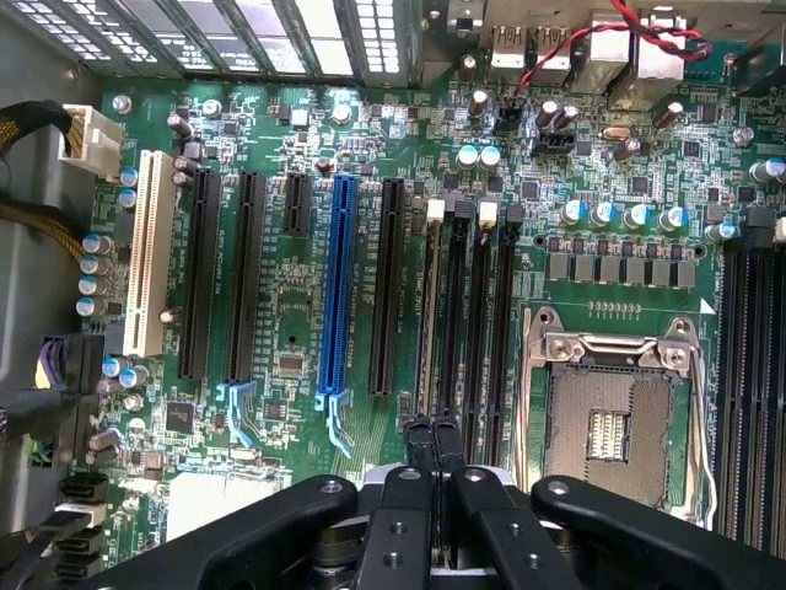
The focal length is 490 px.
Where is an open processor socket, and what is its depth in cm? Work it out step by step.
Location: (609, 425)
Opposite edges: (520, 409), (705, 421)
Size in the image = sqrt((705 - 520)^2 + (421 - 409)^2) = 185 px
Physical size: about 7.4 cm
Distance = focal length * physical size / size in the image = 490 * 7.4 / 185 = 19.6 cm
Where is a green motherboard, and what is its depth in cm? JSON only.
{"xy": [295, 283], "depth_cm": 20.9}
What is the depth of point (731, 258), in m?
0.196
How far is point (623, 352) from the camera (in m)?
0.197
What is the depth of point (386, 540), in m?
0.082
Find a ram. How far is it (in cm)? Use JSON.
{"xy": [431, 306], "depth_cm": 20.1}
